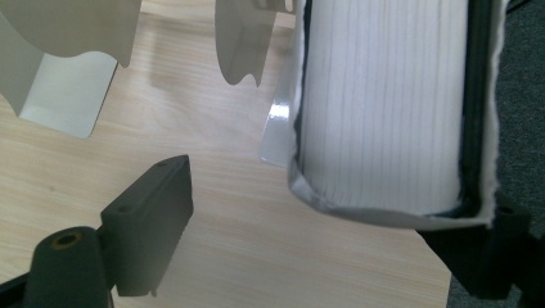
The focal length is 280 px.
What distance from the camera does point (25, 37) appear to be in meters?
0.167

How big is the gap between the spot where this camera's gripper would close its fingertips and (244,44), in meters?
0.109

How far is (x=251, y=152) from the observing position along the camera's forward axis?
271 mm

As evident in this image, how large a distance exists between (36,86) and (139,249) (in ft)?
1.088

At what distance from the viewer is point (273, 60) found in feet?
0.911

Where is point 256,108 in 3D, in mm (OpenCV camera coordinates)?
(-15, -44, 275)

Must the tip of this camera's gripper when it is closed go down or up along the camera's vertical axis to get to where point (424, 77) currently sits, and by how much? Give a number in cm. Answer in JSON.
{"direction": "up", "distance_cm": 2.9}

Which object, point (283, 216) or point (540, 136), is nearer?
point (283, 216)

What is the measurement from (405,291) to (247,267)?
5.66 inches

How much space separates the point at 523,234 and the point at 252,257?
0.225 metres

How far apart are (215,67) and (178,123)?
0.224ft

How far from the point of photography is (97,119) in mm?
288

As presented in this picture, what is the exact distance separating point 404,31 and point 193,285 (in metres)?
0.267

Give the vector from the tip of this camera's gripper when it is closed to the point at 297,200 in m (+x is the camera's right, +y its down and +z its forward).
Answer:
(0.015, 0.038, 0.151)

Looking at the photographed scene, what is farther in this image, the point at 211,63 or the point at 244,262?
the point at 211,63

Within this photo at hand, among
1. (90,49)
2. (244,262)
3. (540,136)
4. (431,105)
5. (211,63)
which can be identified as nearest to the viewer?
(431,105)

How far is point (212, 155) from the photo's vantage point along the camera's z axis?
10.78 inches

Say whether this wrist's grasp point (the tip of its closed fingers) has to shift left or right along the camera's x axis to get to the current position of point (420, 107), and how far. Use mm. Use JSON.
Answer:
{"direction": "right", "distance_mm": 30}

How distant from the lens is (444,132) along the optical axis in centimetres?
7.2

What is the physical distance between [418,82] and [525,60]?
1.147m

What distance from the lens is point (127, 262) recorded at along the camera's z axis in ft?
0.220

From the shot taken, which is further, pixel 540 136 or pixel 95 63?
pixel 540 136

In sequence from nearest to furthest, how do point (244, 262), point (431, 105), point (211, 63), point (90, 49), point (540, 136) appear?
point (431, 105) < point (90, 49) < point (244, 262) < point (211, 63) < point (540, 136)

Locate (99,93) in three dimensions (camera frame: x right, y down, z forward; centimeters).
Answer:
(-18.0, -6.3, 29.0)

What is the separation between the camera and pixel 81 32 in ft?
0.683

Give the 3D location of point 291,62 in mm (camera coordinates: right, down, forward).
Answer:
(19, -90, 275)

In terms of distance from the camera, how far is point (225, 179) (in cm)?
27.1
